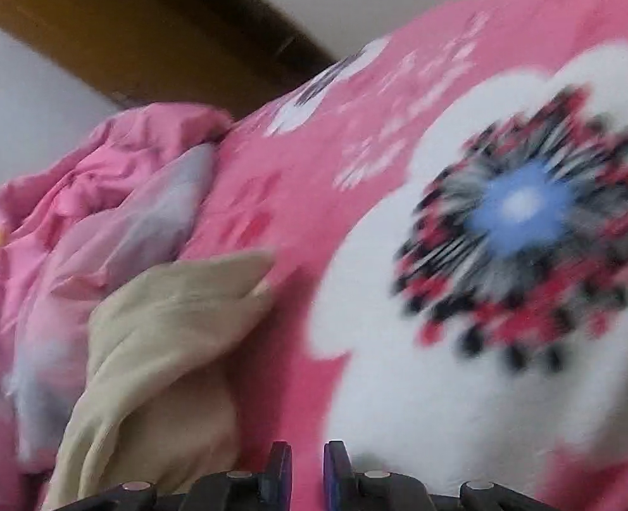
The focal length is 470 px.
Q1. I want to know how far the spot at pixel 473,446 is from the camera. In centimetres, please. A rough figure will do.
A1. 14 centimetres from the camera.

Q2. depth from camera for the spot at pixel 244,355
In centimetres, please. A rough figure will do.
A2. It's 30 centimetres away.

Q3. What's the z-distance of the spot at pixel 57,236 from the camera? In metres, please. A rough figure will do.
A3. Roughly 0.87 metres.

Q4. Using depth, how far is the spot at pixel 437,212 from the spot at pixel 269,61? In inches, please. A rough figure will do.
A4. Somewhere around 109 inches.

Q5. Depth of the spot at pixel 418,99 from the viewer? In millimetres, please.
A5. It's roughly 341 millimetres from the lens.

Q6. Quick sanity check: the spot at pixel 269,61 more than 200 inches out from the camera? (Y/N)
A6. N

